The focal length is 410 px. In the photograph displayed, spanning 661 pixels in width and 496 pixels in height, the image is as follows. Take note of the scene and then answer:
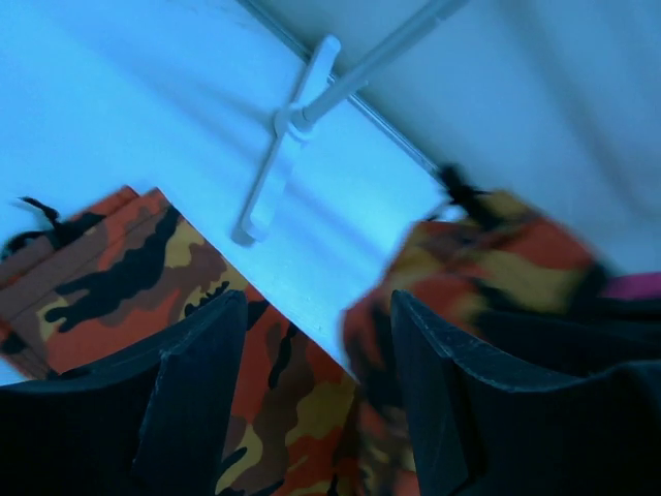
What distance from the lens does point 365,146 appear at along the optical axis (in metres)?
0.66

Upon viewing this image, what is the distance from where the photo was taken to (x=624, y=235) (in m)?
0.83

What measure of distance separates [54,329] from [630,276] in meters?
0.85

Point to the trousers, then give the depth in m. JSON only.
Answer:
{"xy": [114, 274], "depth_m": 0.389}

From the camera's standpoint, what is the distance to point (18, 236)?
356mm

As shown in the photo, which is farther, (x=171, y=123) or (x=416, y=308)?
(x=171, y=123)

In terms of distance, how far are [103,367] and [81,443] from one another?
0.03m

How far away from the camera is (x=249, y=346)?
45.8 cm

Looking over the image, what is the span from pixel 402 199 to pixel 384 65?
0.28 metres

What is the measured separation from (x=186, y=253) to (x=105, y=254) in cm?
7.8

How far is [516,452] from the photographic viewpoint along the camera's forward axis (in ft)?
0.18

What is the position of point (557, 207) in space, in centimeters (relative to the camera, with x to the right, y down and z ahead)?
(45.0, -9.4, 80.7)

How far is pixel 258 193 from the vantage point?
501 mm

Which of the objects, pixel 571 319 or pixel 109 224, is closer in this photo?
pixel 571 319

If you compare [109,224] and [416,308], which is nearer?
[416,308]

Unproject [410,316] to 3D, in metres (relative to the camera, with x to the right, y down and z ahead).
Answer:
(0.021, 0.017, 0.112)

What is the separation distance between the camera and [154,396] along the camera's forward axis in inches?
2.87

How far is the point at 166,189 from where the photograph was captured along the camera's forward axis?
0.45 m
